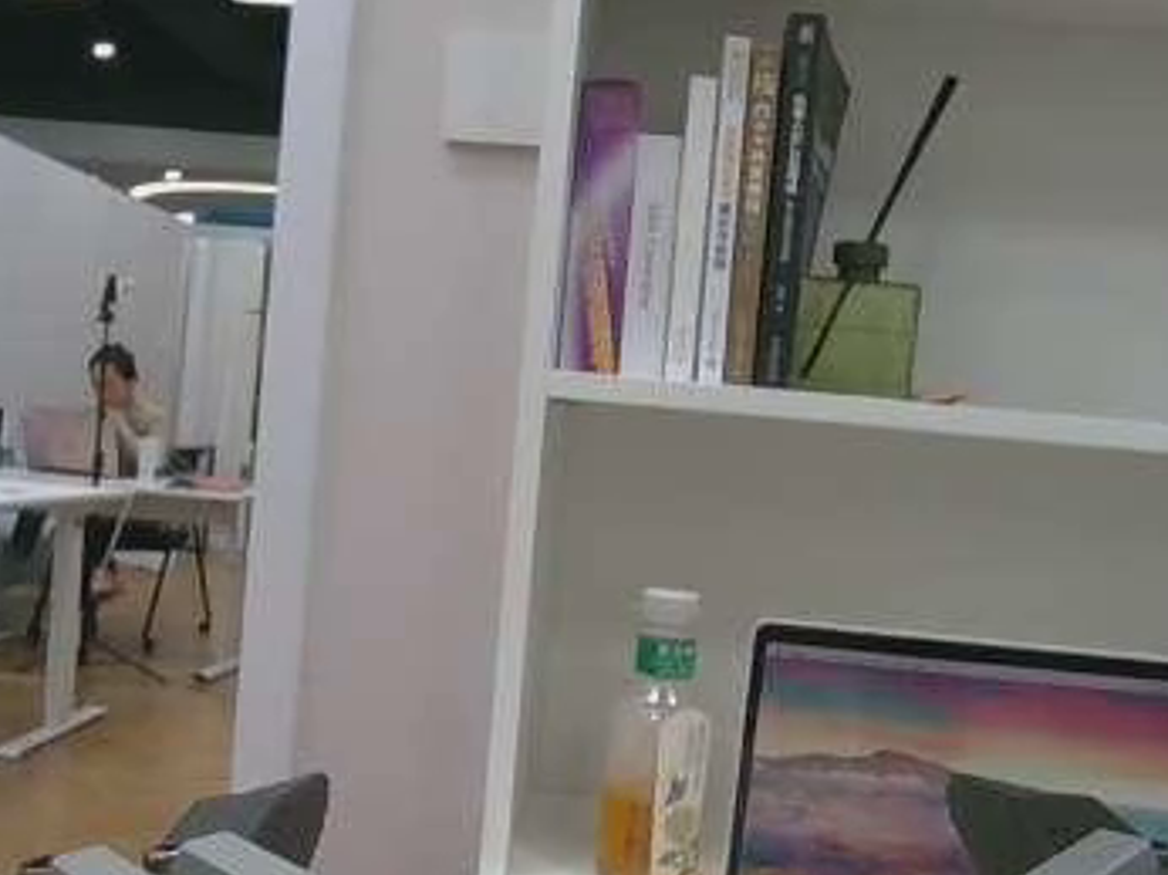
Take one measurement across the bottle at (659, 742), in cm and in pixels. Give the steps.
True size ≈ 6.0 cm
Edges: (612, 738), (706, 746)
Size in pixels = sqrt((706 - 612)^2 + (746 - 738)^2) = 94 px
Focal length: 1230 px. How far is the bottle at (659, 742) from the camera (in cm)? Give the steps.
Distance = focal length * true size / size in pixels = 1230 * 6.0 / 94 = 78.5 cm
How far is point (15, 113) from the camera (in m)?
5.313
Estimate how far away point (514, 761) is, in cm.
78.4
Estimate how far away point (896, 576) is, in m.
0.958
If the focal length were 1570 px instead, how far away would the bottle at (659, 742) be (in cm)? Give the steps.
Distance = focal length * true size / size in pixels = 1570 * 6.0 / 94 = 100.2 cm
